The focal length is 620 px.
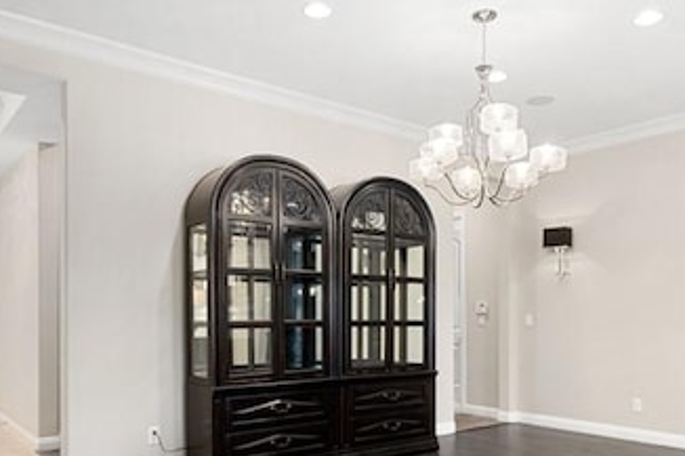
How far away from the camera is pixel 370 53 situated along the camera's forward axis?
4.57m

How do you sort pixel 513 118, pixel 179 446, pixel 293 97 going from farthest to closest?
1. pixel 293 97
2. pixel 179 446
3. pixel 513 118

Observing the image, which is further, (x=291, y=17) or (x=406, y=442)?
(x=406, y=442)

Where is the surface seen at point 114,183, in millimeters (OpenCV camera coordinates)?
(-1596, -285, 4441)

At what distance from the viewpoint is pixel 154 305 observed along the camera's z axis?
178 inches

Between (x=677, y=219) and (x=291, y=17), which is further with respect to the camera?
(x=677, y=219)

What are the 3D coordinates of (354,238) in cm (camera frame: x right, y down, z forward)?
(10, 11, 512)

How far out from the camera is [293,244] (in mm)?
4795

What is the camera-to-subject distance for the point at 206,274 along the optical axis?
437 centimetres

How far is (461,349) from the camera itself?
765cm

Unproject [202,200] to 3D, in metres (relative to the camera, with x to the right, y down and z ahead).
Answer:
(-1.00, -0.17, 4.53)

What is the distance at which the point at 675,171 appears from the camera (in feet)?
19.1

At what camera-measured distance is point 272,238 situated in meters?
4.64

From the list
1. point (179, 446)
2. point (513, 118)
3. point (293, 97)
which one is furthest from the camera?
point (293, 97)

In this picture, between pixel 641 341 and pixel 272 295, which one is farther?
pixel 641 341

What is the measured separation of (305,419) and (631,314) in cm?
348

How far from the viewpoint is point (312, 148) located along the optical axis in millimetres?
5566

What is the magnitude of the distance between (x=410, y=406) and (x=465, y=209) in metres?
3.04

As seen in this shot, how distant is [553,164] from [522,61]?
95 cm

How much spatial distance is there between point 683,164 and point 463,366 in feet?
11.1

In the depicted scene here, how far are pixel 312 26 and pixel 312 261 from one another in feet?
5.59

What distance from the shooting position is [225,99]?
508 cm

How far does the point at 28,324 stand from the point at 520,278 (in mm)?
5220
